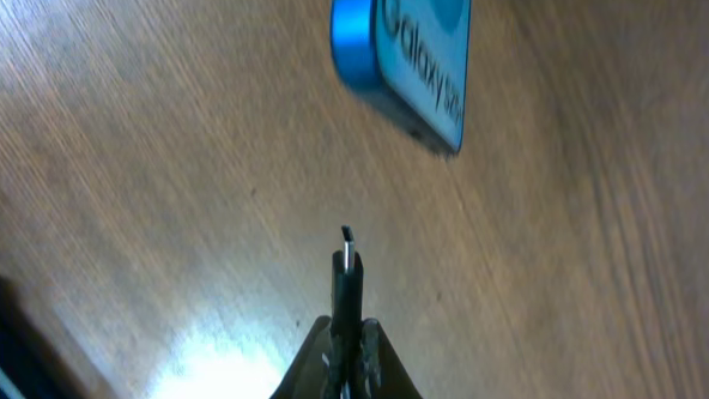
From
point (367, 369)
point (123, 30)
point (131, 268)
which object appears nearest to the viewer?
point (367, 369)

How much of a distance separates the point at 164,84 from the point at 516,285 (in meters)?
0.224

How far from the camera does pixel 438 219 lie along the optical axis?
0.219 meters

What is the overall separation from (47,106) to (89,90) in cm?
2.3

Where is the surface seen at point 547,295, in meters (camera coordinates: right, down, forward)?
(0.117, 0.058, 0.234)

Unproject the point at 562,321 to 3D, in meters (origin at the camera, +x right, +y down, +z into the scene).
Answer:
(0.128, 0.075, 0.239)

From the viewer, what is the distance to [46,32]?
0.608ft

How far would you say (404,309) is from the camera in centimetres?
23.0

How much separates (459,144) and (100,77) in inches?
7.12

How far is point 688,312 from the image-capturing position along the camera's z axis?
0.799 feet

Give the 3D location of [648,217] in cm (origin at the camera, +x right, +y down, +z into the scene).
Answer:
(17.4, 1.1, 22.7)

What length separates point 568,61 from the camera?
20.4 cm

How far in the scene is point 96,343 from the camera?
0.729 feet

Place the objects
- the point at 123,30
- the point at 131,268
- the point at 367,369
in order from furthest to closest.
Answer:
the point at 131,268 > the point at 123,30 > the point at 367,369

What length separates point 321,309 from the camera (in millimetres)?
227

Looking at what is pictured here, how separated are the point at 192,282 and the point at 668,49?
0.290 m

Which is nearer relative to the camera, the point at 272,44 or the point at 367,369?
the point at 367,369

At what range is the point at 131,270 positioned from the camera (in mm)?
214

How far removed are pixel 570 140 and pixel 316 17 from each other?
152 millimetres

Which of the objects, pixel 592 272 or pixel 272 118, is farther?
pixel 592 272

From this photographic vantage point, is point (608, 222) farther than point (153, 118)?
Yes

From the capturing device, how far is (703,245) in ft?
0.767

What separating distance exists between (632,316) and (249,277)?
0.775ft
